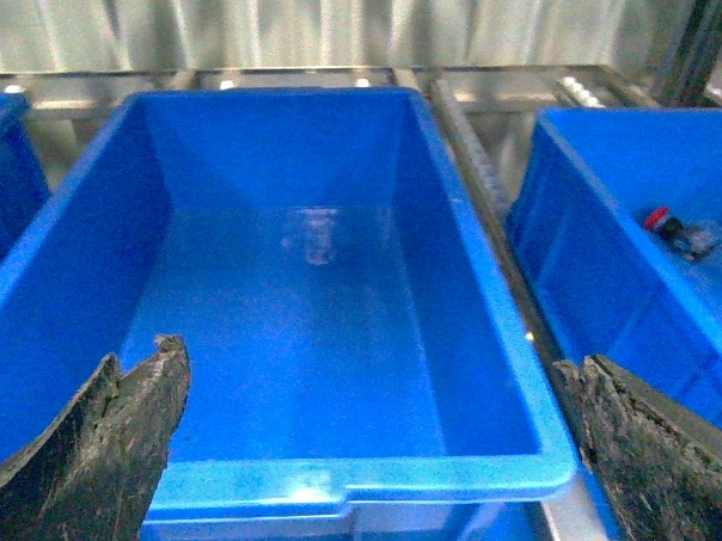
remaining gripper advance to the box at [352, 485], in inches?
2.5
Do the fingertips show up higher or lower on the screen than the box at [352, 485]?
higher
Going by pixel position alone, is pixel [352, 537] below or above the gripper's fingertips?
below
